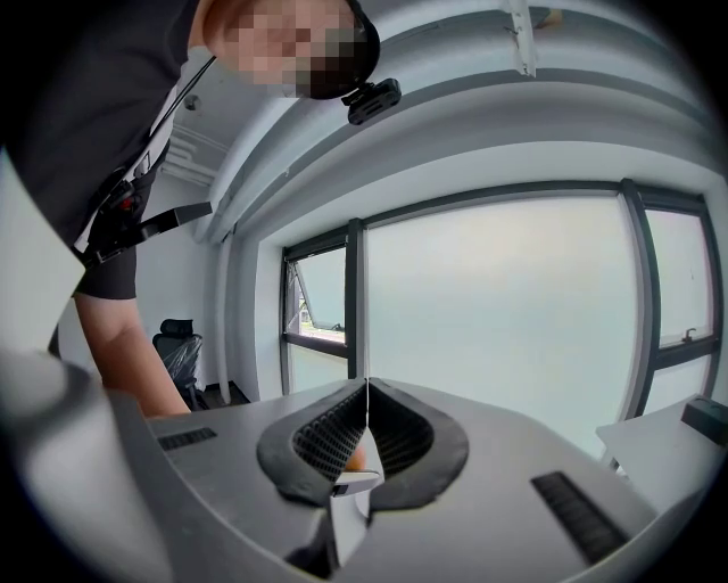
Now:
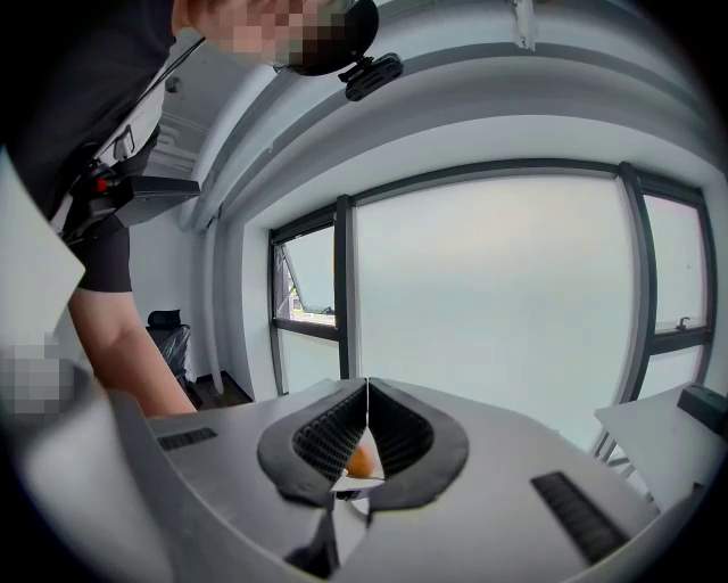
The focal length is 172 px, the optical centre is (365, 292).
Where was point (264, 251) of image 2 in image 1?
[277, 267]
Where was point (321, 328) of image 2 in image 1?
[330, 344]
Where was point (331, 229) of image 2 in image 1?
[343, 250]
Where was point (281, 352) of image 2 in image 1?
[290, 366]
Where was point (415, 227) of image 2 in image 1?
[423, 250]
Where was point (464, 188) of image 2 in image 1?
[470, 212]
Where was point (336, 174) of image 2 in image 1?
[348, 200]
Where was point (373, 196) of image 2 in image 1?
[384, 220]
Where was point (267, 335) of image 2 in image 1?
[277, 348]
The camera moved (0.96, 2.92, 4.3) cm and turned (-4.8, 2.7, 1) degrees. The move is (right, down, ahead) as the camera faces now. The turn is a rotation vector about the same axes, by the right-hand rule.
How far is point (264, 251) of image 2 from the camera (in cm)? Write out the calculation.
Match in image 1: (277, 267)
Lens distortion: too large to triangulate
Depth by eye ≈ 141.8 cm
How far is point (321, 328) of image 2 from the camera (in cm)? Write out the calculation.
Match in image 1: (330, 344)
Lens distortion: small
Without the rotation = (330, 344) rotated by (4.8, -2.7, -1) degrees = (323, 330)
Shift in x = 323 - 321 = 2 px, too small to triangulate
Depth by eye ≈ 113.5 cm
